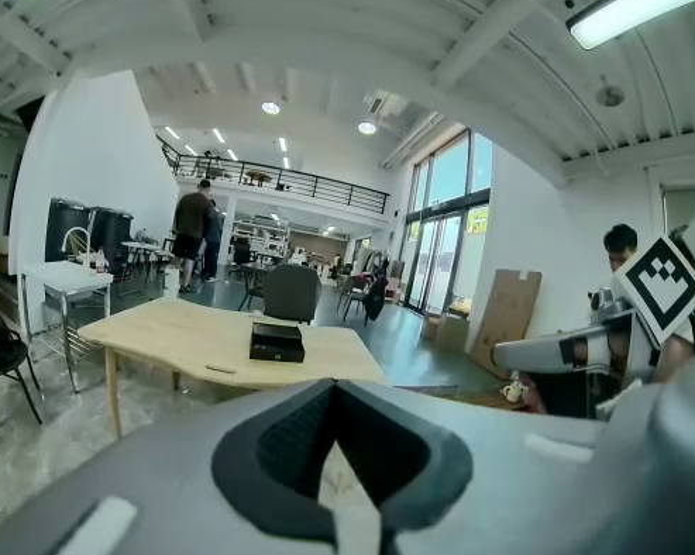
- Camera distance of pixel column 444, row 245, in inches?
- about 176.6 inches
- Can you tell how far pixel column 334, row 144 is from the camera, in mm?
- about 6253 millimeters
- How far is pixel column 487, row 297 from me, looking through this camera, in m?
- about 2.743 meters
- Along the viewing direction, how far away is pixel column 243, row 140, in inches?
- about 250.1 inches
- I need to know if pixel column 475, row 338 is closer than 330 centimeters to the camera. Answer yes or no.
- yes
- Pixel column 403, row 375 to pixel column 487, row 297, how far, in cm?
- about 174.0 centimeters
